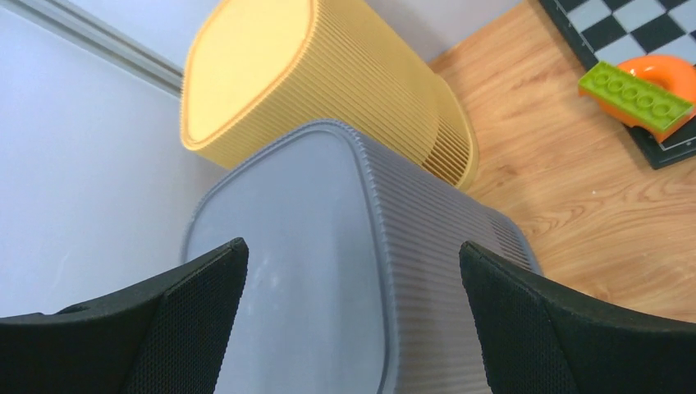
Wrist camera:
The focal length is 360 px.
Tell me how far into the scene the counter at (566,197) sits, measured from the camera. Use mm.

I'd estimate 403 mm.

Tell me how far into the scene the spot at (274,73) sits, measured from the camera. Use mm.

I'd estimate 290 mm.

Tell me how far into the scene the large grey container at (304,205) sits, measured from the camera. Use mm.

I'd estimate 223 mm.

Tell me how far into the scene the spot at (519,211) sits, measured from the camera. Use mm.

I'd estimate 431 mm.

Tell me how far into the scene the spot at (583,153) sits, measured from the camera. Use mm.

I'd estimate 405 mm.

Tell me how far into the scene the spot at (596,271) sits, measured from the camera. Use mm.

I'd estimate 366 mm.

